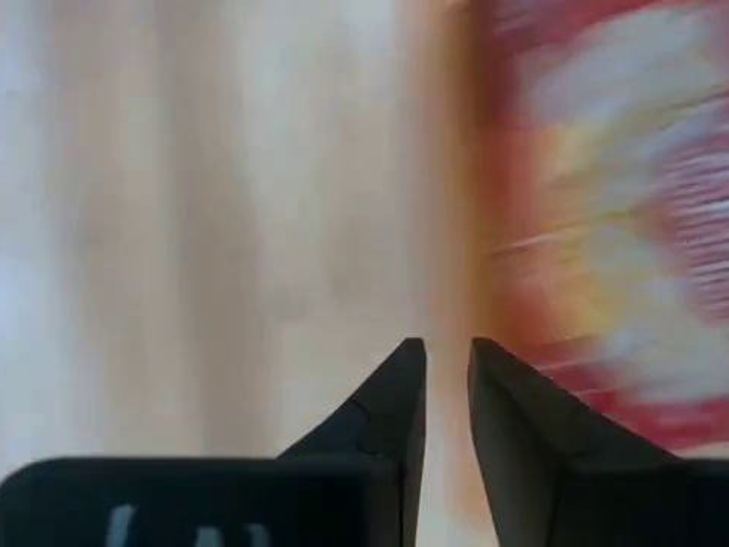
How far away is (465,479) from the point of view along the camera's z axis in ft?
0.60

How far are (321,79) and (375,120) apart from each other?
0.085 feet

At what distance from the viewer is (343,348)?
0.610 feet

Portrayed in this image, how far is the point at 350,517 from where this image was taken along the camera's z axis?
0.03 metres

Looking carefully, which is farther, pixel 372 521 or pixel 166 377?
pixel 166 377

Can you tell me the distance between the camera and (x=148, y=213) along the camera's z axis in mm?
191

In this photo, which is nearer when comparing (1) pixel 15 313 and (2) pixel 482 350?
(2) pixel 482 350

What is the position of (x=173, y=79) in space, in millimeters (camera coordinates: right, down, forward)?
(-72, -73, 190)

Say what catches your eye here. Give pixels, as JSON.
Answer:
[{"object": "bags", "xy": [670, 198]}]

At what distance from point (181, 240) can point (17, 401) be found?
0.09 metres

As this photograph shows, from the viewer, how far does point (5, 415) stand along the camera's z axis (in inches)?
7.60

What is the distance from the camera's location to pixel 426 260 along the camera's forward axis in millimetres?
184

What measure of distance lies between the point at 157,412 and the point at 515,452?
0.516 feet

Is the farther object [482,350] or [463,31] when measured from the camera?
[463,31]

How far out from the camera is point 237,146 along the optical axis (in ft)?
0.62

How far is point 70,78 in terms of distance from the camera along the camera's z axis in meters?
0.19

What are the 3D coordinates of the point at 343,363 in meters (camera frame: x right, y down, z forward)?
(-0.007, 0.034, 0.186)

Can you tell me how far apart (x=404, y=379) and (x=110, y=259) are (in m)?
0.15
